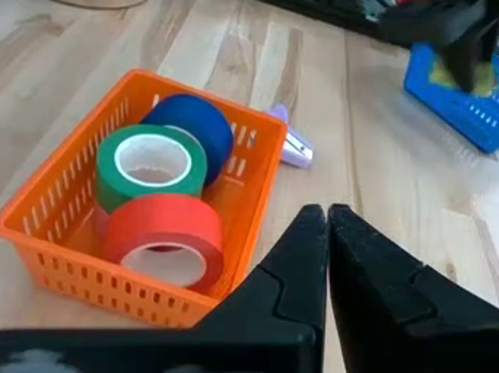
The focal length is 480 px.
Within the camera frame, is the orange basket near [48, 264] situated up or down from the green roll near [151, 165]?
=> Down.
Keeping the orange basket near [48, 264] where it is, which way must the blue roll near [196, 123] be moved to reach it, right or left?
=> Left.
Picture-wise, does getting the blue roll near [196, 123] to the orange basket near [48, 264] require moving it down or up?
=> Down.
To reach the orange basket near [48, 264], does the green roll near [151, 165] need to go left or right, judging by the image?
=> Left.
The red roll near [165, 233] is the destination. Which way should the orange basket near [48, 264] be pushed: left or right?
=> Right.
